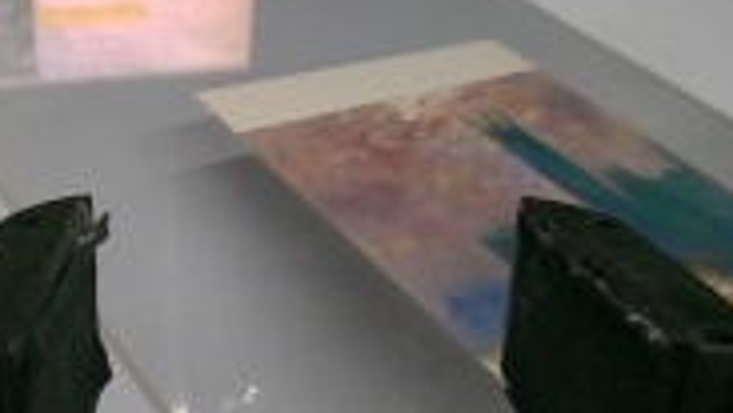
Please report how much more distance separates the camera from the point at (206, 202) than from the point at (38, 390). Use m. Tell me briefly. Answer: 0.158 meters.
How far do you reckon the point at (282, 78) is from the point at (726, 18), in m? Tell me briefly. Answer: I'd say 0.323 meters.
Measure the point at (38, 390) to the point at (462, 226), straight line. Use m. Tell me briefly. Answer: Approximately 0.171 meters.
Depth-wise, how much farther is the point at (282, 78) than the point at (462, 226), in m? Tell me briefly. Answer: 0.049 meters behind.
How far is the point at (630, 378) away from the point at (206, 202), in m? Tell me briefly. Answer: Best guess: 0.162 meters.
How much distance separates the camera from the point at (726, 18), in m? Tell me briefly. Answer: That's 0.512 meters.
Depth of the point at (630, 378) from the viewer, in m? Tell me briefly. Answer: Somewhere near 0.085 meters.
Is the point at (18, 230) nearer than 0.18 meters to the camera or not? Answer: yes
